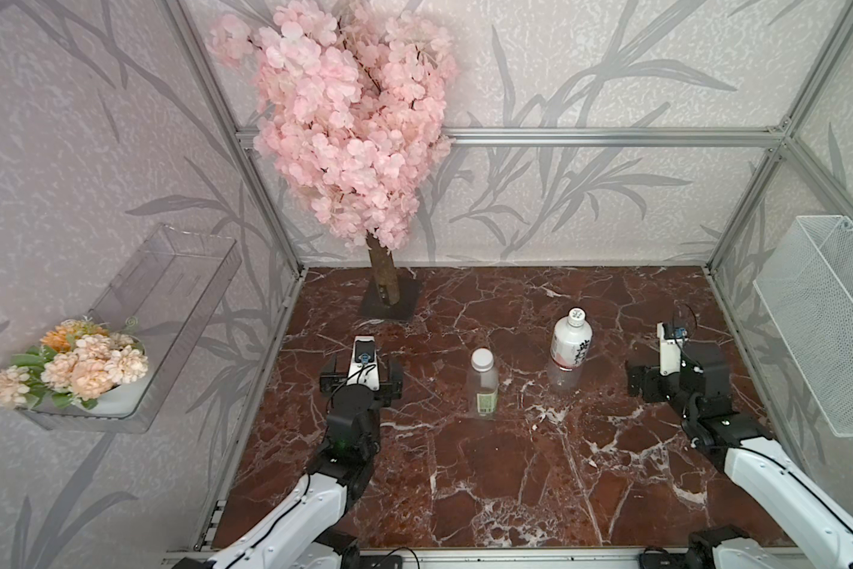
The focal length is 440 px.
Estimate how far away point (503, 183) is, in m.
1.08
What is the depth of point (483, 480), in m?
0.86
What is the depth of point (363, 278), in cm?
120.2
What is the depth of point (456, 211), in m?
1.14
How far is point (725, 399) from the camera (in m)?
0.64
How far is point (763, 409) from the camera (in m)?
0.96
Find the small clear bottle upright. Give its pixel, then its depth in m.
(483, 375), 0.914 m
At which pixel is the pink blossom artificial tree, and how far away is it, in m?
(370, 151), 0.650 m
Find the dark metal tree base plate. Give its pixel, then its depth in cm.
(373, 306), 113.5 cm
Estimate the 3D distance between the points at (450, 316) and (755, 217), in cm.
80.3
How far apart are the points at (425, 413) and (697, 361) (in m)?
0.56
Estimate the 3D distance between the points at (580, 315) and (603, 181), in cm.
41.6
